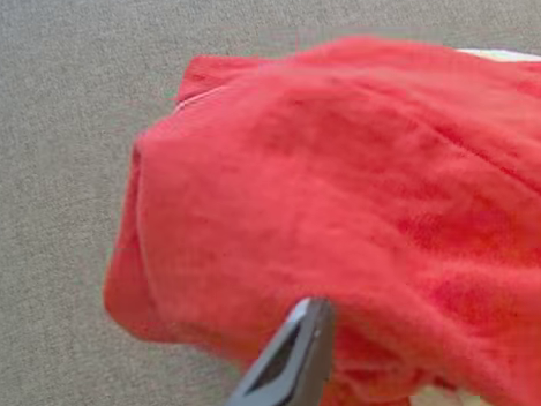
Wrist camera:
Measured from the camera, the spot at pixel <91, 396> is 256 mm away.
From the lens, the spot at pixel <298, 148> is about 151 mm away.
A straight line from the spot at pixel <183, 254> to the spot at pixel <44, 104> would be 186 mm long.
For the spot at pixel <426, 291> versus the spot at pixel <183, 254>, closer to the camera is the spot at pixel <426, 291>.
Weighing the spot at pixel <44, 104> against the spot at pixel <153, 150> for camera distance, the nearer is the spot at pixel <153, 150>.
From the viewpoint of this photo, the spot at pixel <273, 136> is 153 mm away.
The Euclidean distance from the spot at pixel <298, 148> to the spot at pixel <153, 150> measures 37 mm.
